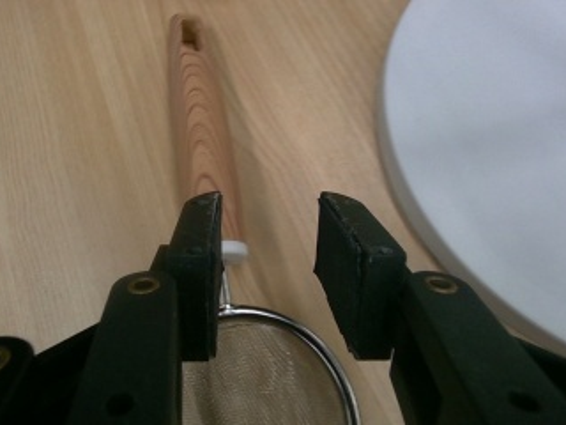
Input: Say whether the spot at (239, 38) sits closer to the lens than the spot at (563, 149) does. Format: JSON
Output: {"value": false}
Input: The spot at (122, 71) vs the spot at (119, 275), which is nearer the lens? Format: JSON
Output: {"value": "spot at (119, 275)"}
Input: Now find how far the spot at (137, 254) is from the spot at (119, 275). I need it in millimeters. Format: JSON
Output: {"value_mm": 11}
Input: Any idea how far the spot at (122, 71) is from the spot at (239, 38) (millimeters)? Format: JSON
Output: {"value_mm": 59}
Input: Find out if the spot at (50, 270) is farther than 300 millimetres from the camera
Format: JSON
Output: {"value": false}
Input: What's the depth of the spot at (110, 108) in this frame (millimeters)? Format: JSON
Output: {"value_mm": 173}
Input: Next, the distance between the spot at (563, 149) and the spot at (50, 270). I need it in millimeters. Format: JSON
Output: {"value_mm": 208}
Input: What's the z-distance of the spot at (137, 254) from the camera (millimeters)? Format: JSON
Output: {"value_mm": 152}
